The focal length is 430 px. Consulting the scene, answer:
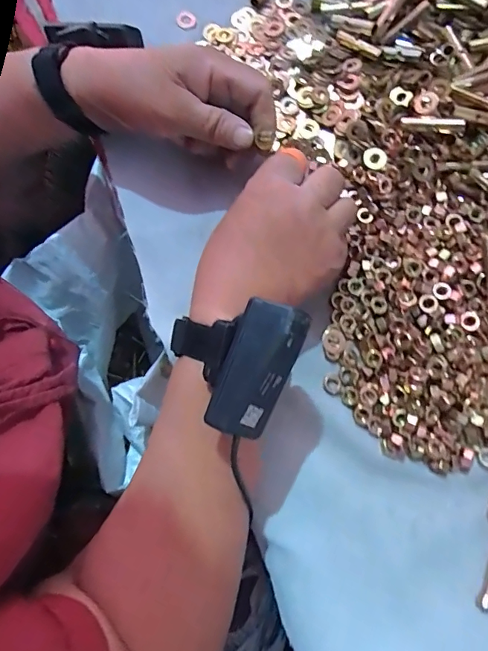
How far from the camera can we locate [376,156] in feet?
1.020

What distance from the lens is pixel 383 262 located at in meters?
0.308

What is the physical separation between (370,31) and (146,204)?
226 millimetres

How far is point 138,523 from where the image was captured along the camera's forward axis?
253mm

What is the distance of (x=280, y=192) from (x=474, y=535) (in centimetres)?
25.3

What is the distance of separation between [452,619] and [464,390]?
13.9 cm

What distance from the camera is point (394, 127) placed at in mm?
310

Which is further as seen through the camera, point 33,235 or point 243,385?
point 33,235

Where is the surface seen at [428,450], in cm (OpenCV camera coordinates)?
(12.3, 8.2, 28.8)

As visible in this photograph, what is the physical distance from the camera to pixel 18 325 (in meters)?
0.341

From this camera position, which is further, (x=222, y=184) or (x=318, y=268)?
(x=222, y=184)

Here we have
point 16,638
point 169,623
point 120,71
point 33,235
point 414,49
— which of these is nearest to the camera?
point 16,638

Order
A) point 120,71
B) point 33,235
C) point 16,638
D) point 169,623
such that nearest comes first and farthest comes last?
point 16,638, point 169,623, point 120,71, point 33,235

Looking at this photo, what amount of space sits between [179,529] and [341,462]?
112mm

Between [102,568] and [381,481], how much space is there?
0.572 ft

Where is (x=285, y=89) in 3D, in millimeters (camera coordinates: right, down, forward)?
(34, -194, 338)

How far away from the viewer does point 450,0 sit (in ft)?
1.010

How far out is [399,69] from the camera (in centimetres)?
32.2

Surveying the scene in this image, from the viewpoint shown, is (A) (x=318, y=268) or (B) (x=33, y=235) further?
(B) (x=33, y=235)

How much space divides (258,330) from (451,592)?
210mm

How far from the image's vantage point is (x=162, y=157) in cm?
33.1

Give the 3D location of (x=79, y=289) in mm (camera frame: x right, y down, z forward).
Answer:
(-164, -38, 442)

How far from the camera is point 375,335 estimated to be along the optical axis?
30.3cm
